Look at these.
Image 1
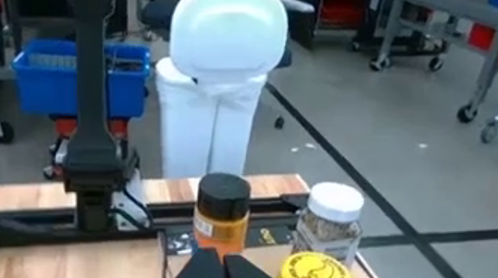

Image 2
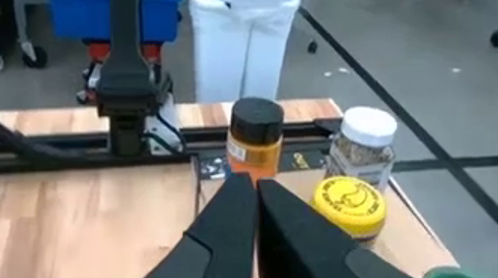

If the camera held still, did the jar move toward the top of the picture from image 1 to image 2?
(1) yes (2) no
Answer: (1) yes
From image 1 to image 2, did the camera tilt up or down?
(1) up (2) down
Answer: (2) down
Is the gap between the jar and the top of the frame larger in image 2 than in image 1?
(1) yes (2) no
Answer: (2) no
